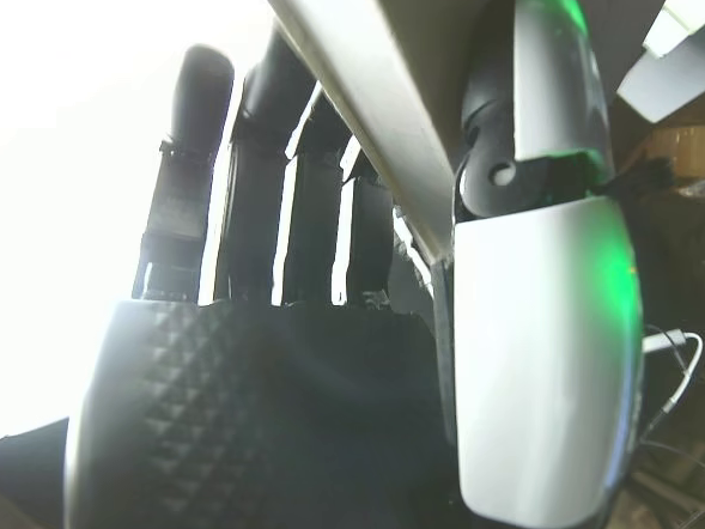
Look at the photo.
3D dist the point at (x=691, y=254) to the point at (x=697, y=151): 27.1cm
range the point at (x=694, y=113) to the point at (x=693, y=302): 46.1cm
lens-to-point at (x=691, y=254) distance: 87.6cm
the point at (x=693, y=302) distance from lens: 87.0cm
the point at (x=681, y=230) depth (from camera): 93.8cm
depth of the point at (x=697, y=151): 93.5cm
